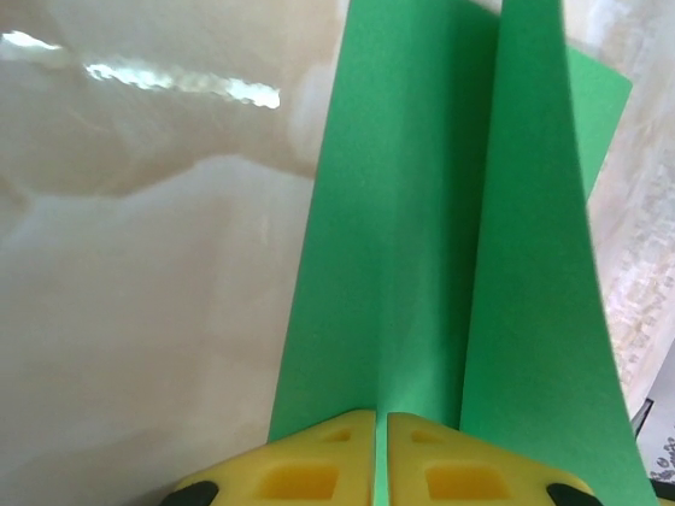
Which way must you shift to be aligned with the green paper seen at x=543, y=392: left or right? Right
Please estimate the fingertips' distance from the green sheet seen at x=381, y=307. 2.8 centimeters
